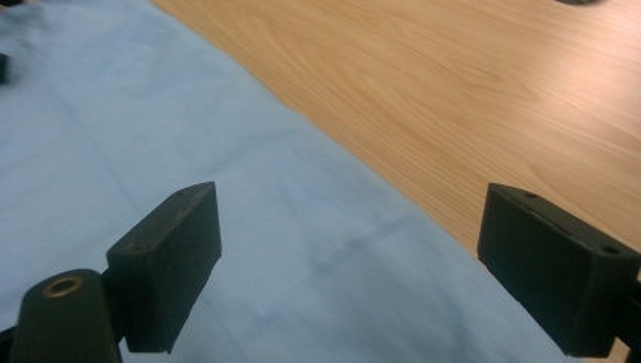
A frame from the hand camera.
farther object (the spot at pixel column 620, row 80 | the spot at pixel column 478, row 220):
The spot at pixel column 620, row 80
farther of the spot at pixel column 112, row 207 and the spot at pixel column 109, row 97:
The spot at pixel column 109, row 97
farther item, the spot at pixel column 239, row 58 vs the spot at pixel column 487, row 218:
The spot at pixel column 239, row 58
the spot at pixel column 408, row 144 distance from viewpoint:
19 centimetres
